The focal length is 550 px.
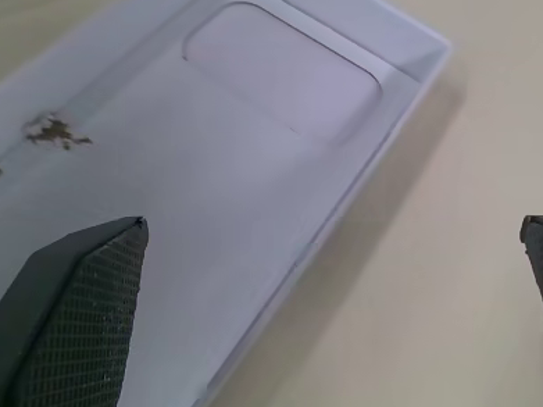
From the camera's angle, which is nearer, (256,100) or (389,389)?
(389,389)

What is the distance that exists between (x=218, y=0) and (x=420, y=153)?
0.106 metres

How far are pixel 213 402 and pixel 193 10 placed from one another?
6.11 inches

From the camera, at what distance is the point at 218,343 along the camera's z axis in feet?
0.507

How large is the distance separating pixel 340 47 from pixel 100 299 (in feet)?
0.562

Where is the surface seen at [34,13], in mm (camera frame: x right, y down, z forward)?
(-91, -73, 211)

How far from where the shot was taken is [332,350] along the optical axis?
16.3cm

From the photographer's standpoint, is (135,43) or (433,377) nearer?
(433,377)

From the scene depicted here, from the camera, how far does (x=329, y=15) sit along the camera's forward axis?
225 millimetres

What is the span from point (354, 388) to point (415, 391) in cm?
1.9

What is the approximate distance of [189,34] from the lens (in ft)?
0.717

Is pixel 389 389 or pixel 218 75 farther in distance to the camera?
pixel 218 75

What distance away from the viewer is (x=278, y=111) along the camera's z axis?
202 mm

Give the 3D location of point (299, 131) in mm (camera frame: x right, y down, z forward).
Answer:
(10, -26, 199)

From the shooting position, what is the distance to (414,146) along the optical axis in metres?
0.208

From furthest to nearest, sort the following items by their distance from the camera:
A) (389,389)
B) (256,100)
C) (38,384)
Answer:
1. (256,100)
2. (389,389)
3. (38,384)

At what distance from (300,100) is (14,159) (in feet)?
0.330

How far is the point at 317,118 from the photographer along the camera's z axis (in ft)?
0.666

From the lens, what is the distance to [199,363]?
151mm

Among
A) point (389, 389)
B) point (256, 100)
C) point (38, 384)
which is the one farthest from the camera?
point (256, 100)

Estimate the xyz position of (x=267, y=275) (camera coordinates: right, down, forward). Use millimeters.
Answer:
(-1, 22, 168)

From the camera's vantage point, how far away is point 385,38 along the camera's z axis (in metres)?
0.215

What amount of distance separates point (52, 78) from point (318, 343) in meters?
0.123
